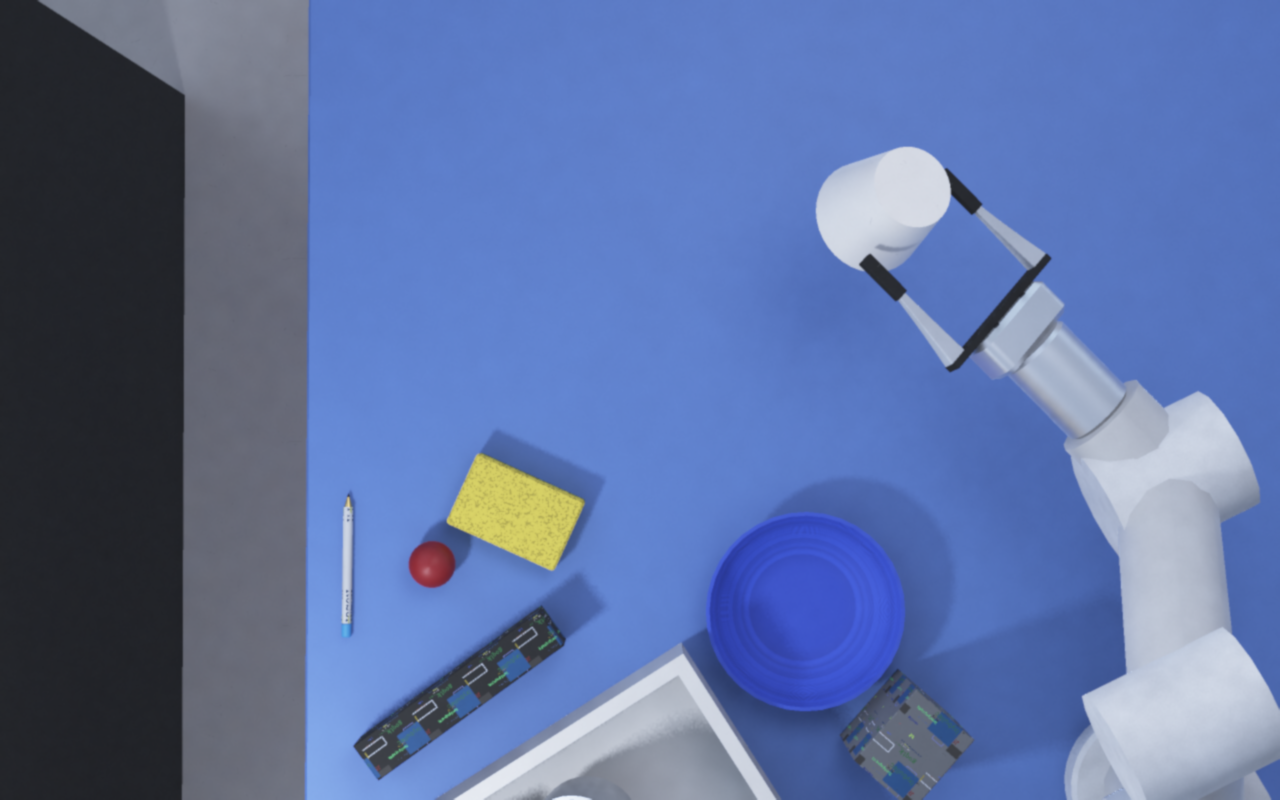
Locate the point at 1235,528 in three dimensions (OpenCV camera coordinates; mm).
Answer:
(511, 110, 1762)

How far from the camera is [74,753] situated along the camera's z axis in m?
2.167

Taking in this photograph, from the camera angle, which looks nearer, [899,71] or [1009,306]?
[1009,306]

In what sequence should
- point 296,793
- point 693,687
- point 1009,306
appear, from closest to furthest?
1. point 1009,306
2. point 693,687
3. point 296,793

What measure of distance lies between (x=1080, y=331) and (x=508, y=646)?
0.557m

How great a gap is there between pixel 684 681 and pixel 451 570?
21.9 cm

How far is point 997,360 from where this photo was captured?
1.520 m

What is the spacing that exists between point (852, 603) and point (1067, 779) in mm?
235

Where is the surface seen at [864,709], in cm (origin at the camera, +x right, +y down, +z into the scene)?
(19.2, 26.4, 175.3)

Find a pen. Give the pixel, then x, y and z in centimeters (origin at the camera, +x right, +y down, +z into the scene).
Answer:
[347,568], at (-25.0, 14.4, 175.4)

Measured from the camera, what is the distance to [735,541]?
1725 millimetres

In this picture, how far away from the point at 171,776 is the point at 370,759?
39.16 inches

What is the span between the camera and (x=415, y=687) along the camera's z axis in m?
1.763

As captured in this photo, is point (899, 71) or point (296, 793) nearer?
point (899, 71)

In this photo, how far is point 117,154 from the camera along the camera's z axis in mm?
2331

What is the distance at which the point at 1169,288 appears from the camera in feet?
5.777

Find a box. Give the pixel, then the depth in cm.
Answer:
(905, 739), 164.1 cm

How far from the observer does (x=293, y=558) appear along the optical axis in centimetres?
267.8

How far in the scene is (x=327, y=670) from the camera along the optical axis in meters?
1.763
